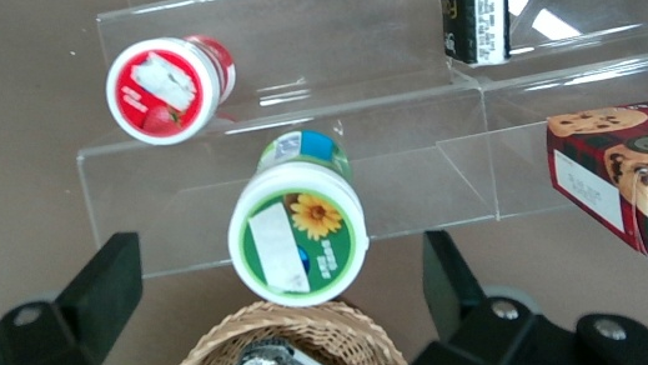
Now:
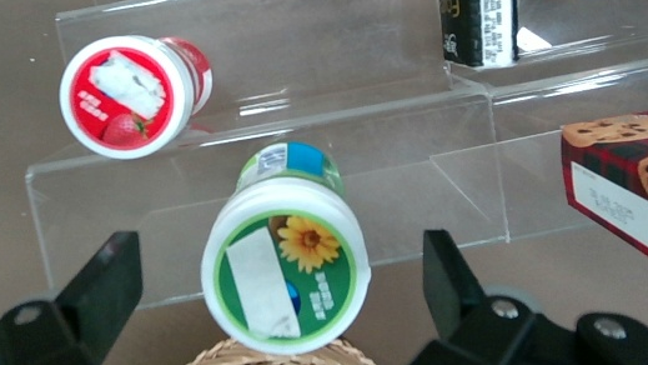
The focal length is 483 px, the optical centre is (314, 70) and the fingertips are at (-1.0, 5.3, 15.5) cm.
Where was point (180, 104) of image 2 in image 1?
[208, 97]
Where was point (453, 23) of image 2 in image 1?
[452, 23]
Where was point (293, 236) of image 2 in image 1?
[303, 209]
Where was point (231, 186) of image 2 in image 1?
[253, 168]
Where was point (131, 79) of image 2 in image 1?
[167, 76]
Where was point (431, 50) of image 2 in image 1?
[435, 46]
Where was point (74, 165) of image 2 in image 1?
[118, 150]
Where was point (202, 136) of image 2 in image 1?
[228, 125]
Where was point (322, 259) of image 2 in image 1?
[327, 229]
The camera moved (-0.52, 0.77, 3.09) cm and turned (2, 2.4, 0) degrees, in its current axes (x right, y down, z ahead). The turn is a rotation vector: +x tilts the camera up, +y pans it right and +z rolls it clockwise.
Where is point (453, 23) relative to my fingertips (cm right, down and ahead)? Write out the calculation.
Same point in image 1: (452, 23)
Lens distortion: small
Without the rotation = (452, 23) rotated by (-2, -2.4, 0) degrees = (430, 40)
Disparity in x = 430 - 453 = -23 px
Pixels from centre = 430 - 314 = 116 px
Depth = (focal length * move right - pixels from centre * move ahead) / disparity = (483 * (-0.52) - 116 * 3.09) / (-23) = (-251.16 - 358.44) / (-23) = -609.6 / (-23) = 26.5 cm
Right of the camera = (x - centre x) * depth / focal length = (453 - 314) * 26.5 / 483 = 7.6 cm
Down from the camera = (y - centre y) * depth / focal length = (23 - 70) * 26.5 / 483 = -2.6 cm
Offset = (right, down, depth) - fingertips = (7.6, -2.6, 26.5) - (-1.0, 5.3, 15.5) = (8.6, -7.9, 11.0) cm
Between the fingers? no
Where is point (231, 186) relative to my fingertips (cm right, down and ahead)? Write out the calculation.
Same point in image 1: (253, 168)
Lens distortion: small
Without the rotation = (253, 168) rotated by (-2, -2.4, 0) degrees = (232, 186)
Disparity in x = 232 - 231 = 1 px, too small to triangulate
Depth ≈ 23.5 cm
Right of the camera = (x - centre x) * depth / focal length = (231 - 314) * 23.5 / 483 = -4.0 cm
Down from the camera = (y - centre y) * depth / focal length = (186 - 70) * 23.5 / 483 = 5.6 cm
Offset = (right, down, depth) - fingertips = (-4.0, 5.6, 23.5) - (-1.0, 5.3, 15.5) = (-3.0, 0.3, 8.0) cm
Between the fingers? no
